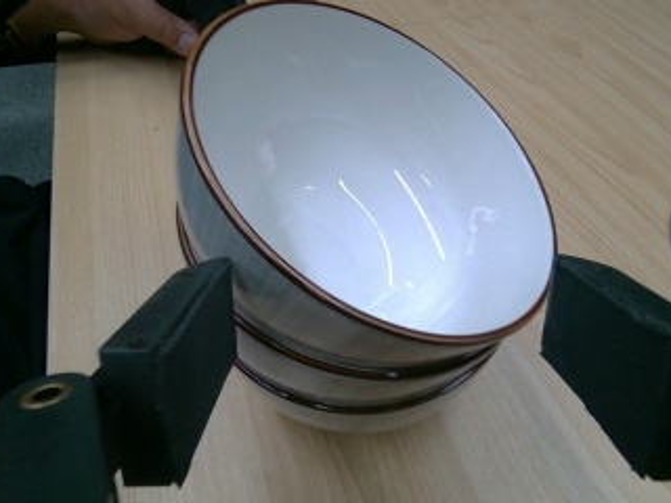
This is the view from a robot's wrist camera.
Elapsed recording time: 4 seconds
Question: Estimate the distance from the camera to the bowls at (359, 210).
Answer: Approximately 173 mm.

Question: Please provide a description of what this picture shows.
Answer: The picture shows a tilted stack of bowls with brown rims on a light wooden surface, with dark gripper jaws on either side and a person's hand near the upper left.

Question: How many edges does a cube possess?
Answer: A cube possesses twelve edges.

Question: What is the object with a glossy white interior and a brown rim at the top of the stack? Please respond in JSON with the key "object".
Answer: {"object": "bowl"}

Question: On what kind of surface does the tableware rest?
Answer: On a light wooden surface

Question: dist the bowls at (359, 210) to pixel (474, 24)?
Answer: Approximately 336 mm.

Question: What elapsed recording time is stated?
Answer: 4 seconds

